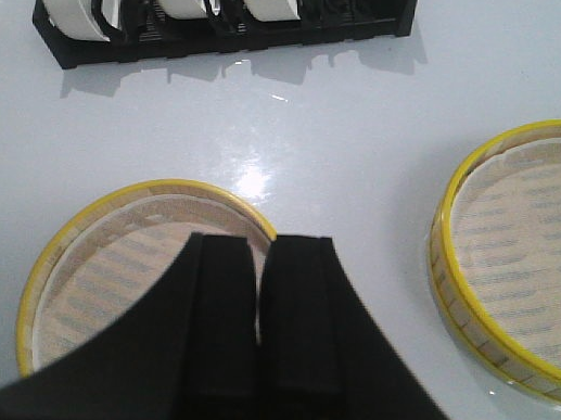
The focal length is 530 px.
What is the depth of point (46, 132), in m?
0.580
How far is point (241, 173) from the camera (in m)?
0.535
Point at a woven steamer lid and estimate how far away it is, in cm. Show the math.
Position in the image: (518, 232)
Opposite edges: (518, 128), (518, 384)
Apparent span = 384 - 128 = 256 px
True span ≈ 20.2 cm
Depth = focal length · true span / apparent span = 530 · 20.2 / 256 = 41.8 cm
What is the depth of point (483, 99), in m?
0.550
